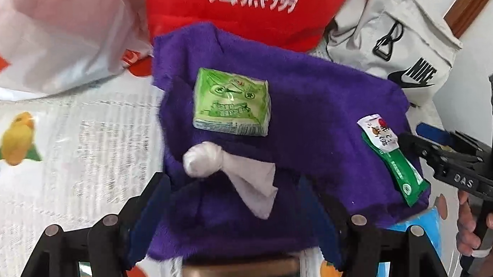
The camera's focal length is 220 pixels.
How wide does the green sachet at pixel (231, 104) measure?
(A) 4.5 cm (B) 11.7 cm (C) 2.8 cm (D) 7.3 cm

D

How far away from the viewer does the green sachet at pixel (231, 104) sit?
(A) 5.7 cm (B) 10.6 cm (C) 3.1 cm (D) 19.6 cm

D

